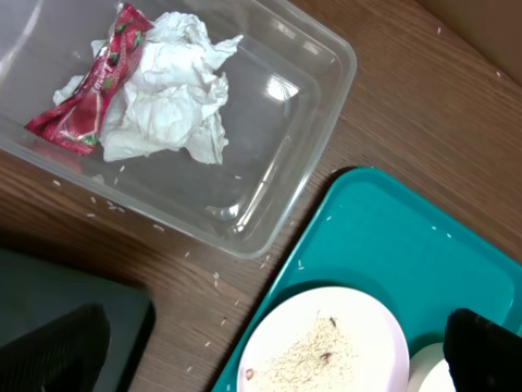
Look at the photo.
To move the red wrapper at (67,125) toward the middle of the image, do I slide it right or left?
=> right
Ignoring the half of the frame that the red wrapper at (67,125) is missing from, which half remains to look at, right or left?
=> left
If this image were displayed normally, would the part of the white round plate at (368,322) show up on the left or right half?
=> right
